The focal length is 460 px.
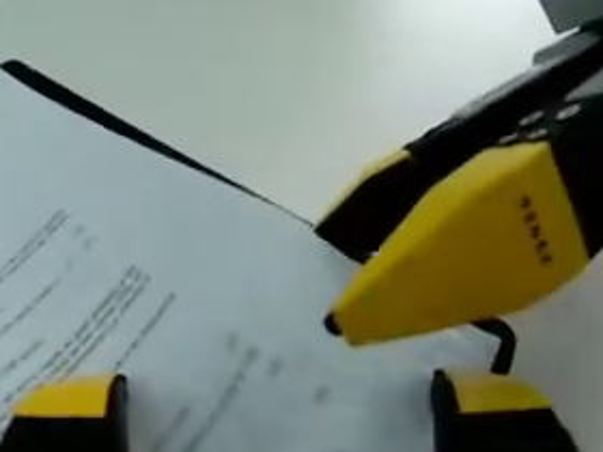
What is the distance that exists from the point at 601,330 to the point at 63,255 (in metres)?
0.22

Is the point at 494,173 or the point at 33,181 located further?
the point at 33,181

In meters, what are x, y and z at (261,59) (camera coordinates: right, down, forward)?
(-0.024, -0.099, 0.258)

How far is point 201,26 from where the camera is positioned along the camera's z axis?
27.7 cm

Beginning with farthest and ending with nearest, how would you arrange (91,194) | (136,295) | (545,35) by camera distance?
(545,35) → (91,194) → (136,295)

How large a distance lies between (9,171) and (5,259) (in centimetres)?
5.1

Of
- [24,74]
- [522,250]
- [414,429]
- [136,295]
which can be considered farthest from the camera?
[24,74]

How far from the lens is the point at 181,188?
0.18 metres

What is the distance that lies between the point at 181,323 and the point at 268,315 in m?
0.03

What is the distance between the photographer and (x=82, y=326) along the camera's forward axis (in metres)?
0.14

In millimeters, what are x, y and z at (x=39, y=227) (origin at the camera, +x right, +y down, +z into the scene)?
(-103, 3, 158)

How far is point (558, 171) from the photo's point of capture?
0.227ft

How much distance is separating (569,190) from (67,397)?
0.368 feet

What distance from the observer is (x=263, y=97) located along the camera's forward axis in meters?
0.23

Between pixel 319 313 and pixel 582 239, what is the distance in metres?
0.09

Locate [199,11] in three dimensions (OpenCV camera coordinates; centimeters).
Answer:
(-7.3, -15.2, 29.2)

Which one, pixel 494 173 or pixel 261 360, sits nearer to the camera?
pixel 494 173

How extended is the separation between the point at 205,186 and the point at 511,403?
0.14 meters

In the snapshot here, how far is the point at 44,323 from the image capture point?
0.441 feet

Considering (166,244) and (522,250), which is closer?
(522,250)

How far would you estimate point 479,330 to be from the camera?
0.15m

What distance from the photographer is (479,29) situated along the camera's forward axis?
322 mm

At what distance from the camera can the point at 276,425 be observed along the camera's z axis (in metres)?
0.12
